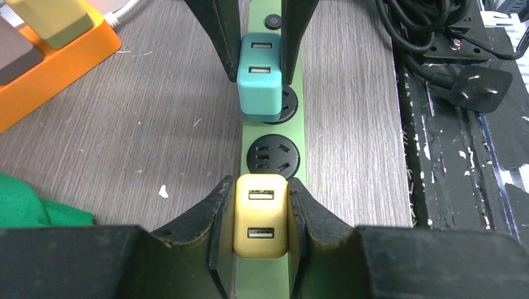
<question>Distance from the end of the fingers to the green strip at (261, 283), please.
A: 10.5 cm B: 3.7 cm C: 6.2 cm D: 2.2 cm</question>
<answer>C</answer>
<question>How far ahead of the fingertips, along the approach axis, is the socket at (272, 158)?
A: 6.6 cm B: 1.5 cm C: 3.1 cm</question>
<answer>C</answer>
<question>How far should the hand move laterally to line up with the socket at (272, 158)?</question>
<answer>Right: 0.8 cm</answer>
<question>Are my finger tips less than 5 cm off from the yellow plug at (261, 228)?
A: No B: Yes</question>
<answer>B</answer>
